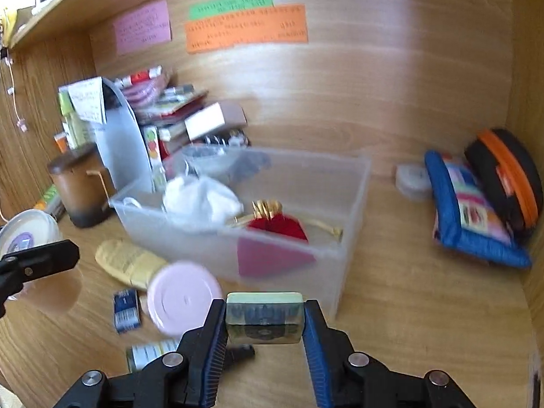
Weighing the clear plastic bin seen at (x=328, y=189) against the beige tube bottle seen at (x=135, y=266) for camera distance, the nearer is the beige tube bottle.
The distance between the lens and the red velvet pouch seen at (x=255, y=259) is twenty-two centimetres.
